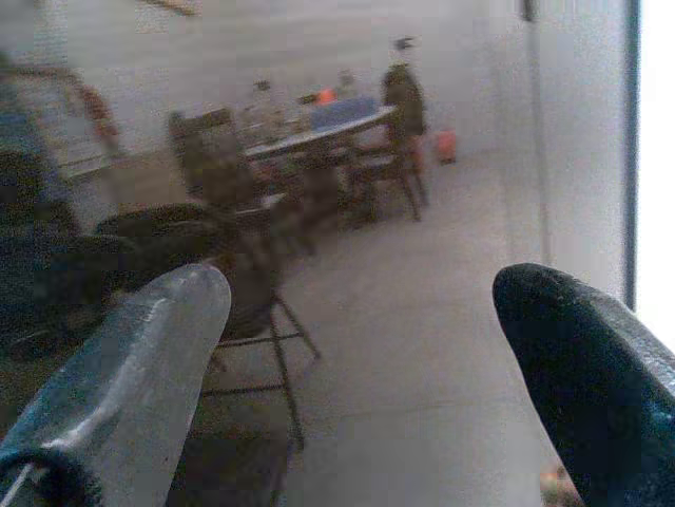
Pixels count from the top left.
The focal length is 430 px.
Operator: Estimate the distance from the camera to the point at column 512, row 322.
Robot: 9.4 cm.
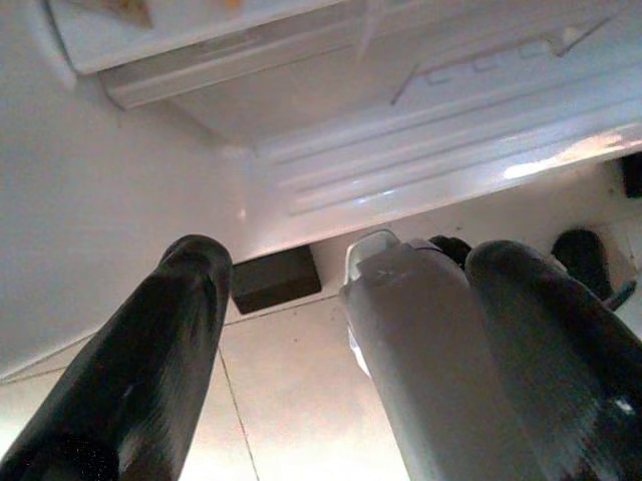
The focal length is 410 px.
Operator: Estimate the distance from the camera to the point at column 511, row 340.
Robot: 8.4 cm.
